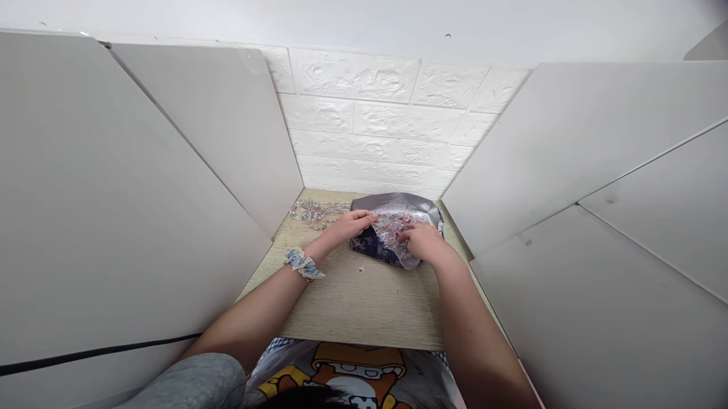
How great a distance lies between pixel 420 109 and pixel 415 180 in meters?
0.206

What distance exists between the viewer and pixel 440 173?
0.443 metres

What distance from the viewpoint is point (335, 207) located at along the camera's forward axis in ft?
1.487

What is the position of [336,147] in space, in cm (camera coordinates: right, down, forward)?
(-5.5, -16.9, 40.0)

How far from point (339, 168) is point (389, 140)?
5.86 inches

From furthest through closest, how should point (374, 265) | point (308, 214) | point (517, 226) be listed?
point (308, 214) → point (374, 265) → point (517, 226)

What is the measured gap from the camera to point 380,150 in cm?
39.9

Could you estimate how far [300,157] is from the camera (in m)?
0.433

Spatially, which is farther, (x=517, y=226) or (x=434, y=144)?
(x=434, y=144)

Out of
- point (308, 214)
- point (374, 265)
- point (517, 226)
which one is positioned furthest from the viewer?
point (308, 214)

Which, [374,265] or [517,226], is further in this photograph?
[374,265]

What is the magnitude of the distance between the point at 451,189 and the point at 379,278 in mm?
321

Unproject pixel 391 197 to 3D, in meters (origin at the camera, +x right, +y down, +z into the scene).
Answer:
(0.072, -0.025, 0.435)

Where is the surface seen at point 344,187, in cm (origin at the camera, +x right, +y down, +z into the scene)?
(-4.9, -6.6, 50.8)

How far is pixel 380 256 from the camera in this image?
1.114 ft

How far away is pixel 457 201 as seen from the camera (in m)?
0.414

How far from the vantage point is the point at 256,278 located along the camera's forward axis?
0.307 m

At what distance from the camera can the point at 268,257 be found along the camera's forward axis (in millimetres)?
339

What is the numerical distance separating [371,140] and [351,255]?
314mm

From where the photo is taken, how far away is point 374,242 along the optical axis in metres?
0.342

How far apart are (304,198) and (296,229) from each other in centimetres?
12.9

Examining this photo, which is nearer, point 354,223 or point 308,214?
point 354,223

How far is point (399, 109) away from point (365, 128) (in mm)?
74
